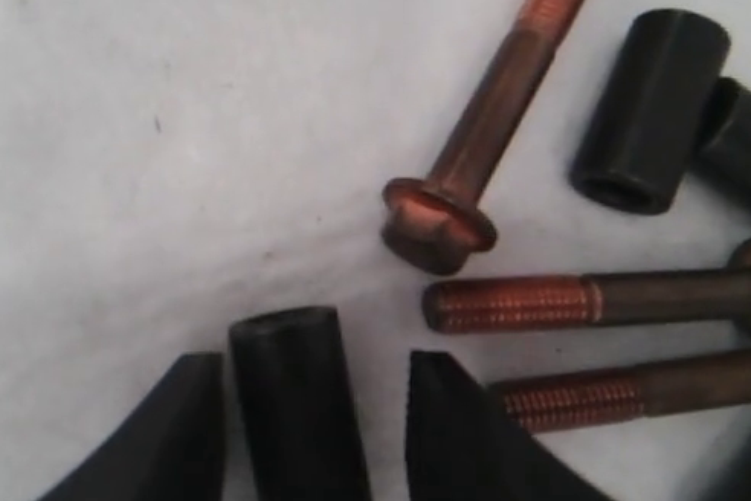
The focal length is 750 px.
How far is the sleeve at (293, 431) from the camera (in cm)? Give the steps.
Physical span ≈ 1.7 cm
Edge pixels: (246, 440), (357, 419)
Span in pixels = √((357 - 246)² + (440 - 419)²) = 113 px
Depth = focal length · physical span / span in pixels = 750 · 1.7 / 113 = 11.3 cm
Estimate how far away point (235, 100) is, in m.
0.125
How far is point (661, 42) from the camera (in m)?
0.127
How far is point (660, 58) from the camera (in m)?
0.126
